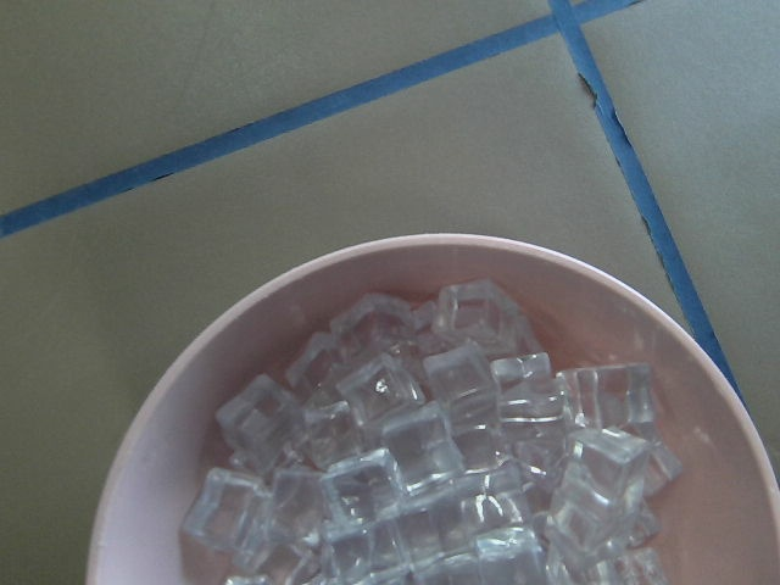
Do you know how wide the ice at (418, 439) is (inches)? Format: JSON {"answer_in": 0.8}
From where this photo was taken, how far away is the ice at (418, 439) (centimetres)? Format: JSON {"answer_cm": 20.2}
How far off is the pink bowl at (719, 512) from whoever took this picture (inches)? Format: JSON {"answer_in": 7.4}
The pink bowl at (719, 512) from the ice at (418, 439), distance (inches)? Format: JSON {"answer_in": 4.1}
